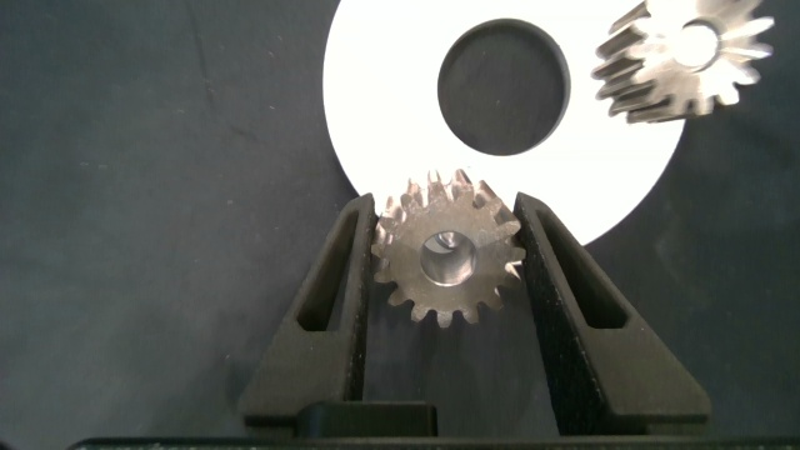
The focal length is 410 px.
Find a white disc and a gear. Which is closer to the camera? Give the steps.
White disc: at (593, 169), depth ~ 15.4 cm
Gear: at (448, 251), depth ~ 11.5 cm
Depths: 11.5 < 15.4
Closer: gear
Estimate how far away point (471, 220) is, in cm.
10.3
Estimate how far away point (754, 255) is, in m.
0.163
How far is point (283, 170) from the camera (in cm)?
16.6
